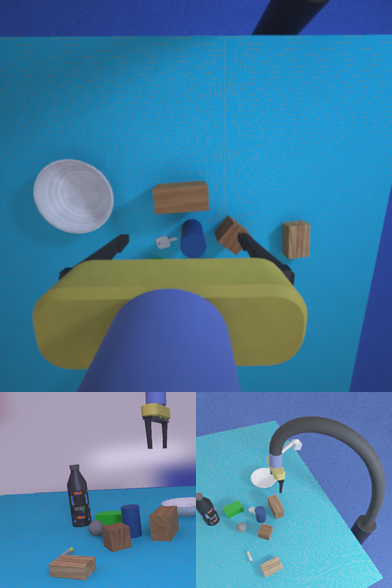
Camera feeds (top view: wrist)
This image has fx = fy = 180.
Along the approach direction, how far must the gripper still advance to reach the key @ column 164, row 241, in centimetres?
20.9 centimetres

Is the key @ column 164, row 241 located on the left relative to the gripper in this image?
Yes

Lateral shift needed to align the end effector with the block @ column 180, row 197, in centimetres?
1.3 centimetres to the left

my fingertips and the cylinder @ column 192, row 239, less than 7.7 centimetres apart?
No

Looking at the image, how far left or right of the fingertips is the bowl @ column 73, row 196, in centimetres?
22.5 centimetres to the left

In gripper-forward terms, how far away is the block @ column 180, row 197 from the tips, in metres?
0.149 metres

